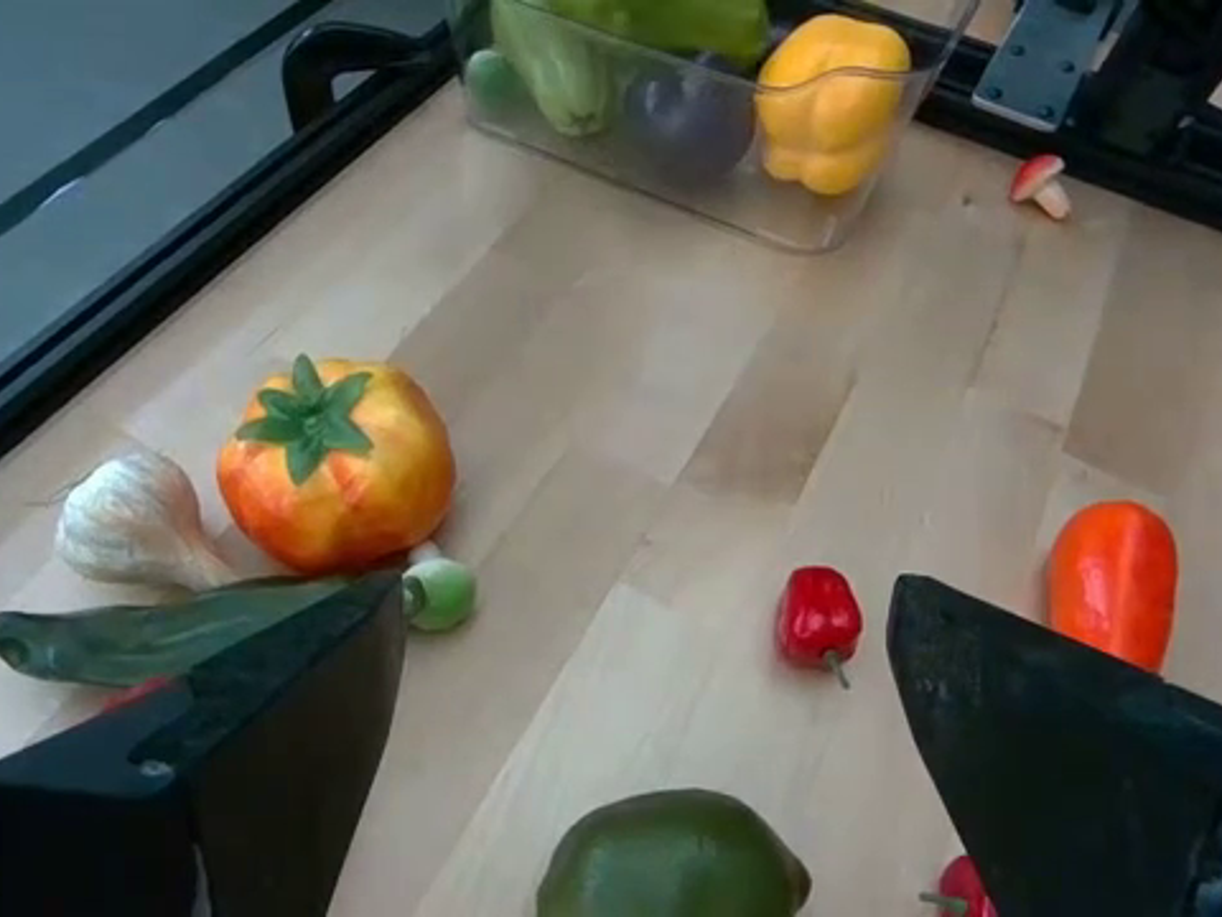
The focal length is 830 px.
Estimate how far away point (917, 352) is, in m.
0.391
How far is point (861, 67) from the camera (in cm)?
39.3
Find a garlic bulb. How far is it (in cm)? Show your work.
Position in the image: (136, 518)
Edge pixels: (110, 582), (192, 492)
Size in pixels = √((192 - 110)² + (582 - 492)²) = 122 px
Physical size ≈ 4.1 cm
Depth = focal length × physical size / size in pixels = 830 × 4.1 / 122 = 27.9 cm
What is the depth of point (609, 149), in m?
0.437
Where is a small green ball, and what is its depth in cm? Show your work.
Position in the image: (436, 594)
Edge pixels: (439, 559), (439, 630)
Size in pixels = 630 - 559 = 71 px
Physical size ≈ 2.6 cm
Depth = focal length × physical size / size in pixels = 830 × 2.6 / 71 = 30.4 cm
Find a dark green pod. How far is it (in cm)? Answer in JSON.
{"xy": [166, 632], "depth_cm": 26.6}
